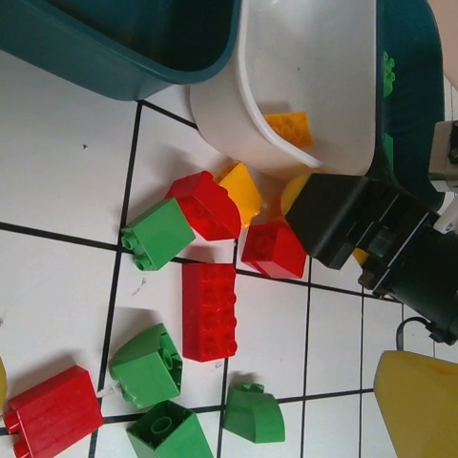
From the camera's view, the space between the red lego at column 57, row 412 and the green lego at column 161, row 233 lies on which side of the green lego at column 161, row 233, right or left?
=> Left
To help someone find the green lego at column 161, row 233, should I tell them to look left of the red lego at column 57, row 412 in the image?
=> No
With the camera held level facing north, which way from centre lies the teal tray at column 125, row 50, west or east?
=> West
